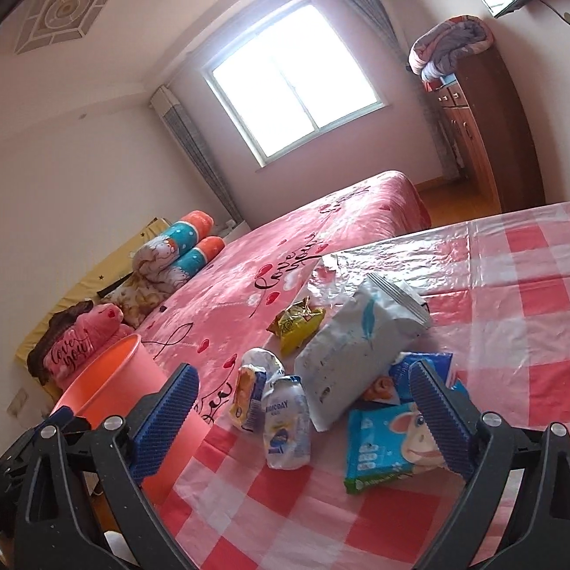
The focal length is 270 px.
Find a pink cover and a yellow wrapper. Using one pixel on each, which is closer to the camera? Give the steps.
Pink cover: at (497, 291), depth: about 23.6 cm
Yellow wrapper: at (298, 321), depth: about 35.2 cm
Depths: 23.6 < 35.2
Closer to the camera: pink cover
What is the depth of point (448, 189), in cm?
190.0
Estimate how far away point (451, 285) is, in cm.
28.5
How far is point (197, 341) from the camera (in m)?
0.840
